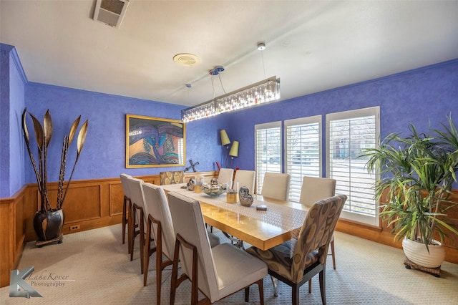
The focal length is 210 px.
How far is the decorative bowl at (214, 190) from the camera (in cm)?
260.4
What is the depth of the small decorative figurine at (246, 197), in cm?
221.3
